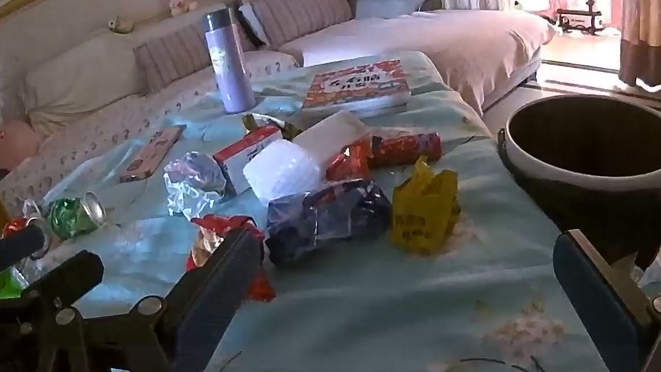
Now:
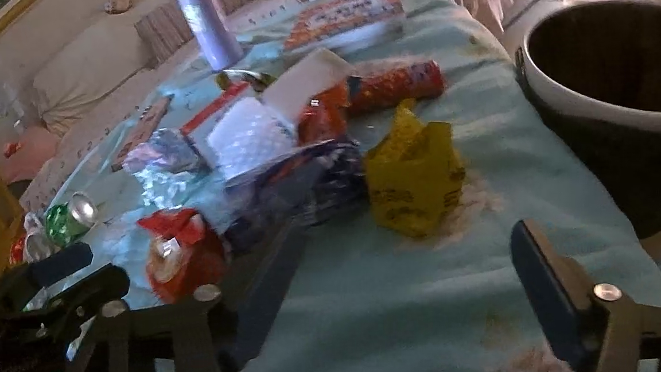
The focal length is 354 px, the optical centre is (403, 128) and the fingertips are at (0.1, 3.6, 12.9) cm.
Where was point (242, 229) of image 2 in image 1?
[290, 236]
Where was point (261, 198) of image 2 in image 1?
[309, 214]
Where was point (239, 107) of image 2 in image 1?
[276, 146]
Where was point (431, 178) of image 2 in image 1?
[439, 211]
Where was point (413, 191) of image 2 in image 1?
[426, 218]
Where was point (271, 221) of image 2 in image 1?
[315, 231]
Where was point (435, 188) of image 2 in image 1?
[441, 218]
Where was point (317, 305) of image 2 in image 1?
[347, 293]
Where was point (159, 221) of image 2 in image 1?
[215, 222]
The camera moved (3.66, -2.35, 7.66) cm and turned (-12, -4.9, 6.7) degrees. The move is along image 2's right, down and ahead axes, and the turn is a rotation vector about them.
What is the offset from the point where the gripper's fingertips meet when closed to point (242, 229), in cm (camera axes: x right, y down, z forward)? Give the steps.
Match in image 1: (290, 236)
Lens distortion: too large to triangulate
Depth ≈ 18.3 cm
Right of the camera ≈ -9.2 cm
Down from the camera ≈ 5.8 cm
From the fingertips = (right, down, depth) - fingertips = (-9.2, 5.8, 18.3) - (0.1, 3.6, 12.9) = (-9.3, 2.2, 5.4) cm
Between the fingers? no
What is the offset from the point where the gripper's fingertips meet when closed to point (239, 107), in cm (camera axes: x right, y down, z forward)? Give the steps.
Match in image 1: (276, 146)
Lens distortion: too large to triangulate
Depth ≈ 27.0 cm
Right of the camera ≈ -13.5 cm
Down from the camera ≈ -1.7 cm
From the fingertips = (right, down, depth) - fingertips = (-13.5, -1.7, 27.0) - (0.1, 3.6, 12.9) = (-13.6, -5.3, 14.1) cm
Between the fingers? no
